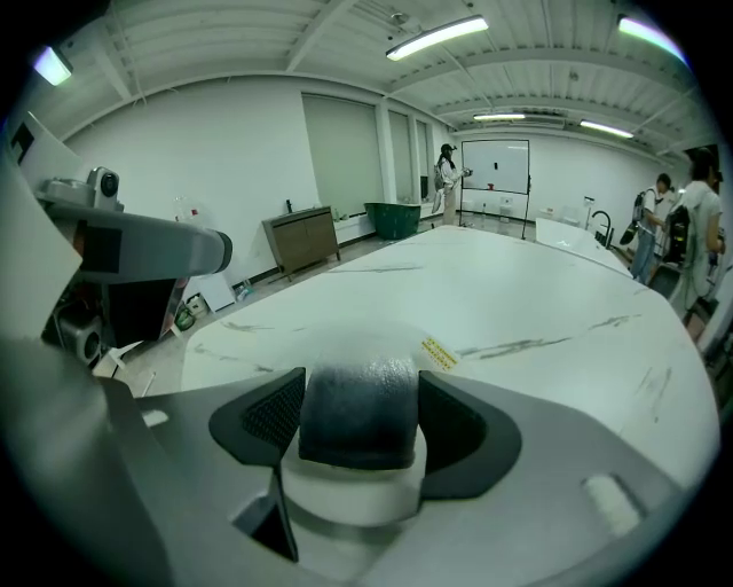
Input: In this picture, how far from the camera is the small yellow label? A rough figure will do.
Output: 145 millimetres
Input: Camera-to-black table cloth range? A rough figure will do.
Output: I don't see the black table cloth anywhere in the frame.
